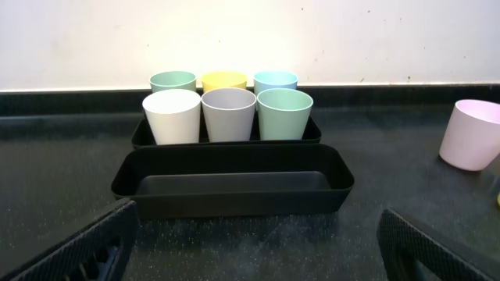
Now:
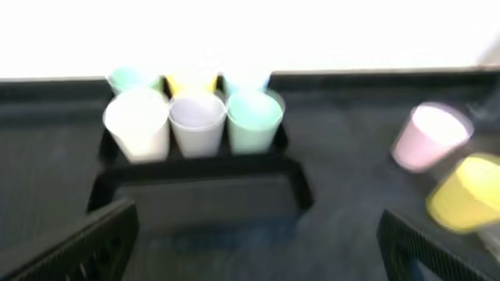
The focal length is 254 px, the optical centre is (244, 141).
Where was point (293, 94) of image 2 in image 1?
[322, 109]
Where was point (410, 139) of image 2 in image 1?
[459, 129]
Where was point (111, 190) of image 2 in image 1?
[138, 178]
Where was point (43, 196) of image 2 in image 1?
[75, 179]
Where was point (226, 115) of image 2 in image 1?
[256, 102]
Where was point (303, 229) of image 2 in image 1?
[345, 219]
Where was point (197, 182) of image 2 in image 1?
[225, 173]
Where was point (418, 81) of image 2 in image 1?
[455, 97]
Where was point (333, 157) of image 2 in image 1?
[372, 158]
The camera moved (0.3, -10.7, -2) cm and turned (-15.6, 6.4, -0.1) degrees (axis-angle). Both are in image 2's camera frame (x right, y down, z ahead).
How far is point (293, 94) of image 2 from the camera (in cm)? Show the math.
Match in image 1: (322, 109)
Lens distortion: small
With the camera's turn undone = (322, 109) rotated by (15.6, -6.4, 0.1) degrees = (296, 36)
Parallax in y = 36 − 94 = -58 px
Pixels from centre = 36 − 141 = -105 px
Depth = (focal length × move down − pixels from centre × move ahead) ÷ parallax = (254 × (-10.7) − (-105) × (-2)) ÷ (-58) = (-2717.8 − 210) ÷ (-58) = -2927.8 ÷ (-58) = 50.5 cm
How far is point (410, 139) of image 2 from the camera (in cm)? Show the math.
Match in image 1: (459, 129)
Lens distortion: small
With the camera's turn undone = (459, 129) rotated by (15.6, -6.4, 0.1) degrees = (423, 61)
Parallax in y = 61 − 139 = -78 px
Pixels from centre = 61 − 141 = -80 px
Depth = (focal length × move down − pixels from centre × move ahead) ÷ parallax = (254 × (-10.7) − (-80) × (-2)) ÷ (-78) = (-2717.8 − 160) ÷ (-78) = -2877.8 ÷ (-78) = 36.9 cm
